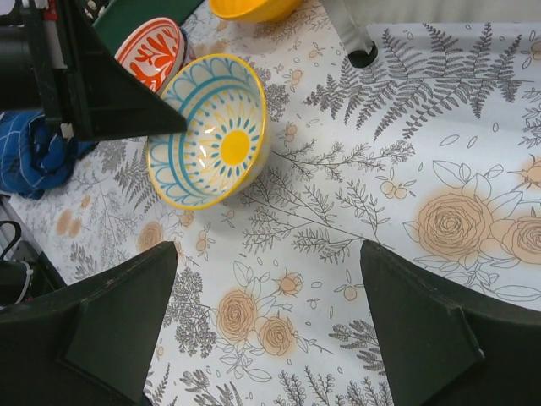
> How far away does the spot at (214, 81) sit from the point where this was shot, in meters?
Around 0.277 m
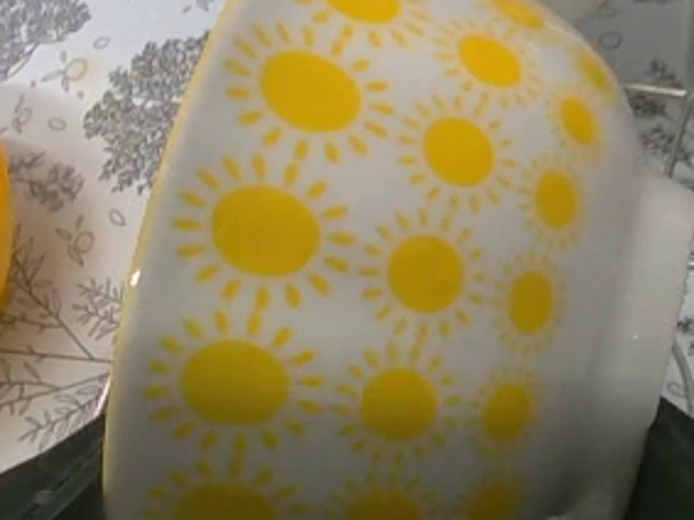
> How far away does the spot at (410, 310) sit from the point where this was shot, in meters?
Around 0.103 m
